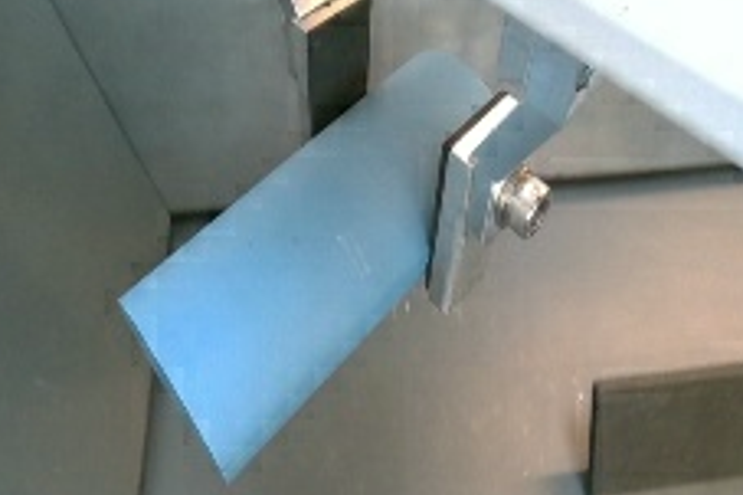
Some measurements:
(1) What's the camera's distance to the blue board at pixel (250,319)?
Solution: ~11.9 centimeters.
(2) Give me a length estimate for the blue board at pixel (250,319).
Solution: ~11.0 centimeters.
